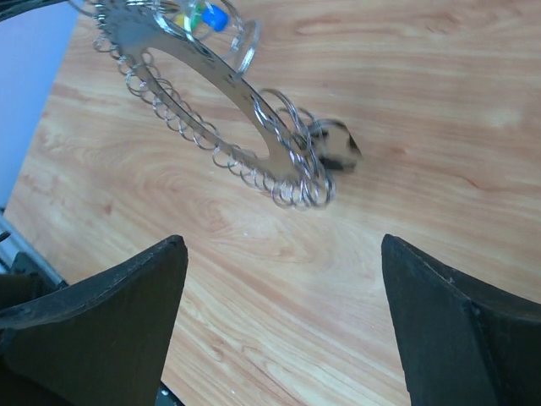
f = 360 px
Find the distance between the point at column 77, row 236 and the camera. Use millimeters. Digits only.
505
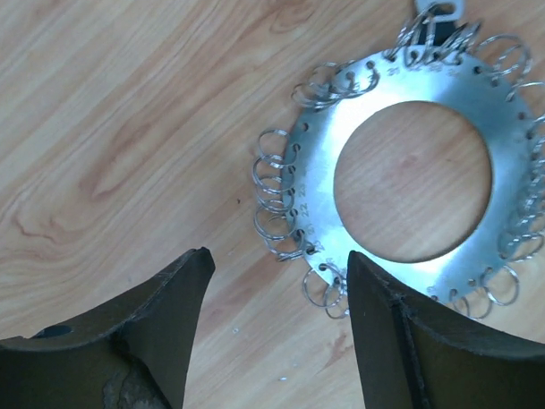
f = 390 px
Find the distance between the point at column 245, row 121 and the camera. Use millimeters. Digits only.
202
